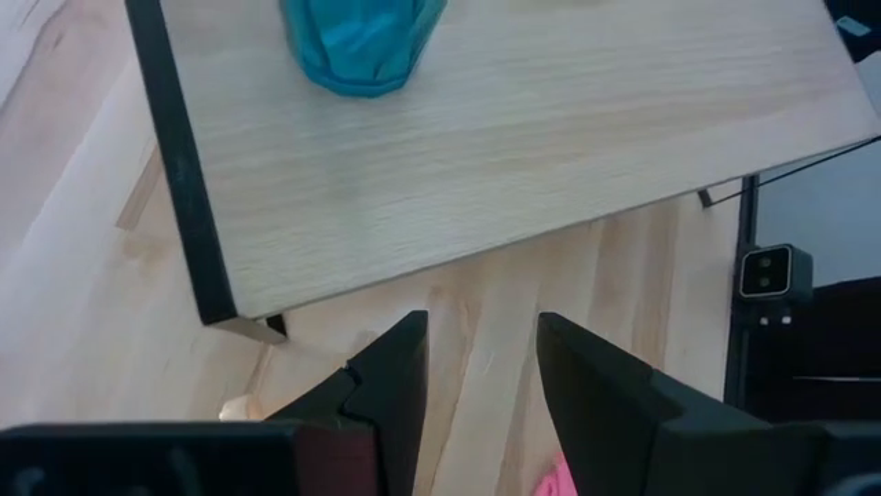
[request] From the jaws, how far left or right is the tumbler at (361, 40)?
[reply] Left: 4.5 centimetres.
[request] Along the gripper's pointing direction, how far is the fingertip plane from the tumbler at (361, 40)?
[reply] 10.6 centimetres.
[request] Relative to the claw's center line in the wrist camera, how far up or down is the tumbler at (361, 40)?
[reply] Up: 7.5 centimetres.
